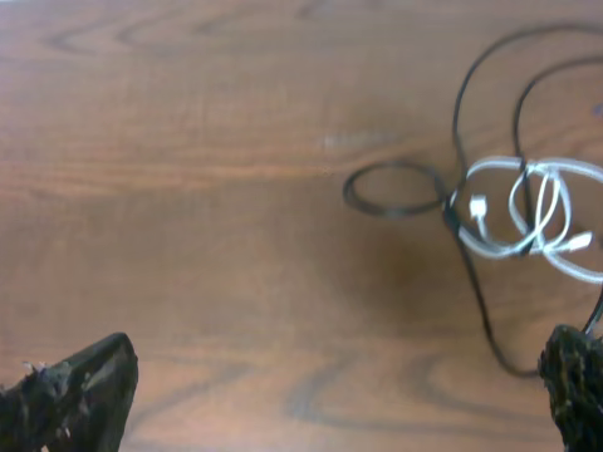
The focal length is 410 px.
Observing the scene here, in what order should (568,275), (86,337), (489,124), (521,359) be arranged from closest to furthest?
1. (521,359)
2. (568,275)
3. (86,337)
4. (489,124)

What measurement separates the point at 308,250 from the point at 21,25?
526 millimetres

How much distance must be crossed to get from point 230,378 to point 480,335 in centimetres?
20.7

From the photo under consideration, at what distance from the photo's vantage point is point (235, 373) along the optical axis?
336 millimetres

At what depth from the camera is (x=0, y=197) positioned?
1.462 feet

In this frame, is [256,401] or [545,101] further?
[545,101]

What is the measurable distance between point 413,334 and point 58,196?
380 mm

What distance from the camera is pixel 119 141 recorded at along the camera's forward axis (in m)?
0.463

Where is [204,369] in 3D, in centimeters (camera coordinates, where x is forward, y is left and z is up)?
(34.0, 7.9, -11.8)

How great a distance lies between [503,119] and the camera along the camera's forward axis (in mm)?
419

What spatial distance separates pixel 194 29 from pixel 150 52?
0.064 meters

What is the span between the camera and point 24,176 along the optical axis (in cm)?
45.5

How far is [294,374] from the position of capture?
0.329m

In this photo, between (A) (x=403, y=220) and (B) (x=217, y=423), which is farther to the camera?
(A) (x=403, y=220)

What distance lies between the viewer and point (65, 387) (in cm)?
7.7

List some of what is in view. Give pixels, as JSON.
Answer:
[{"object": "white cable", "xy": [542, 206]}, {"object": "black cables", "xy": [474, 72]}]

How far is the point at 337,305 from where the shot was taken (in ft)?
1.151

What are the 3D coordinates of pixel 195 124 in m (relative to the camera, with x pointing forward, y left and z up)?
(0.462, 0.117, 0.113)
